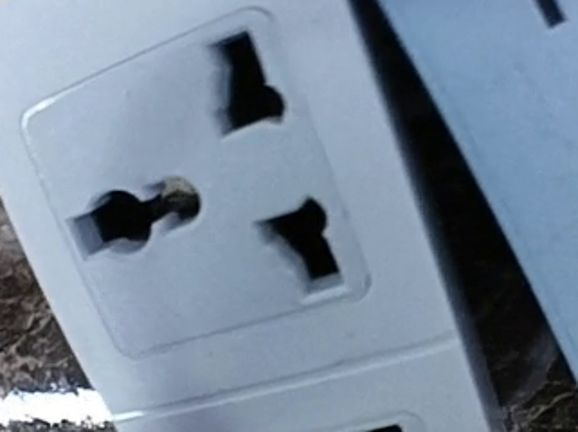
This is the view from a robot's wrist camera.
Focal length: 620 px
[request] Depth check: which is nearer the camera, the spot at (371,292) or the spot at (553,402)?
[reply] Of the spot at (371,292) and the spot at (553,402), the lower depth value goes to the spot at (371,292).
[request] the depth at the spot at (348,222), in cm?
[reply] The spot at (348,222) lies at roughly 6.5 cm from the camera.
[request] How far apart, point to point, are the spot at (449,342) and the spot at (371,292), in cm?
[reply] Straight-line distance, the spot at (449,342) to the spot at (371,292): 1.1 cm.
